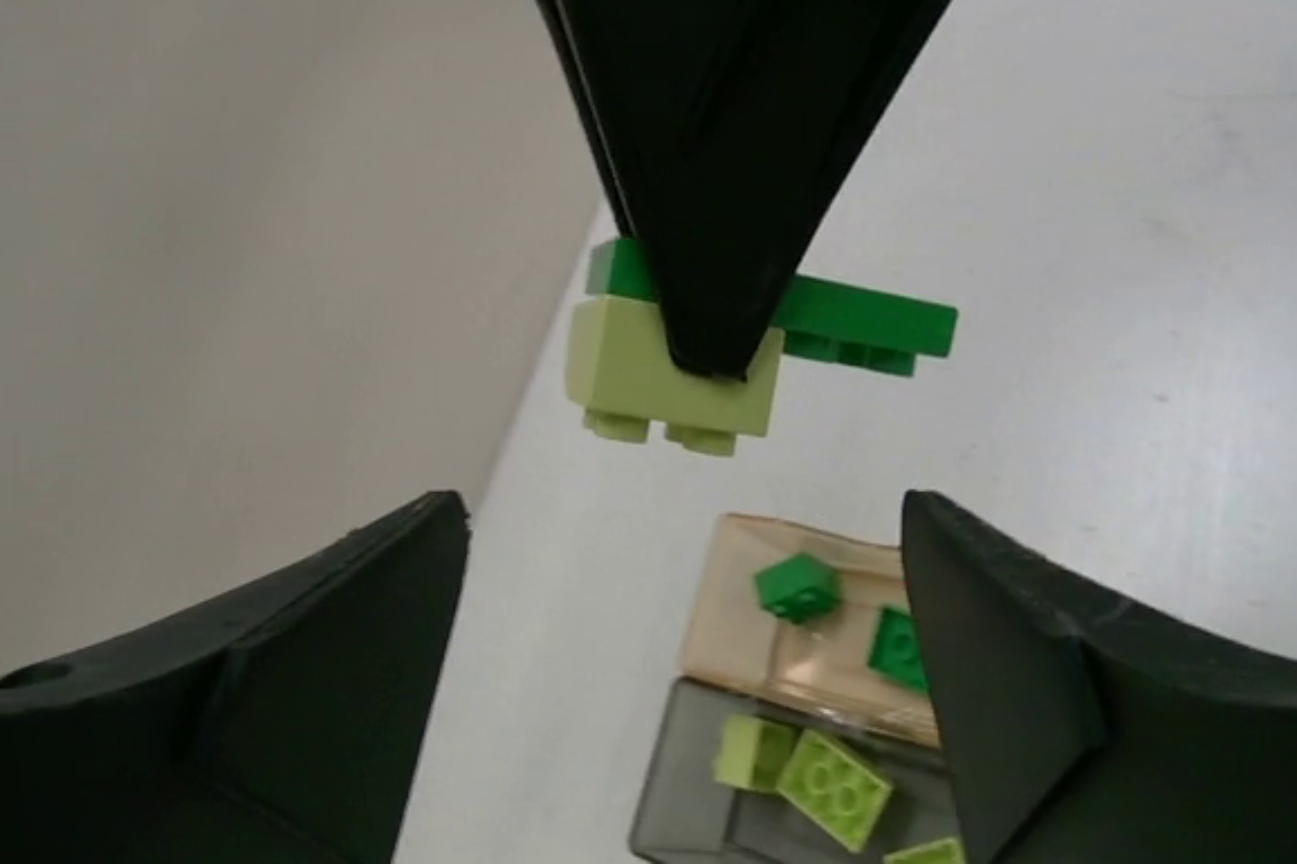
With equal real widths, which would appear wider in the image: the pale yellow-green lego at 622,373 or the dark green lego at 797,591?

the pale yellow-green lego

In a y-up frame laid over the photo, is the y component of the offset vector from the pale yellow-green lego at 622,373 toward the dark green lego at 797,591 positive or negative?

negative

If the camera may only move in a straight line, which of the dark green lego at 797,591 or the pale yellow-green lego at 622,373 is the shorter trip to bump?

the pale yellow-green lego

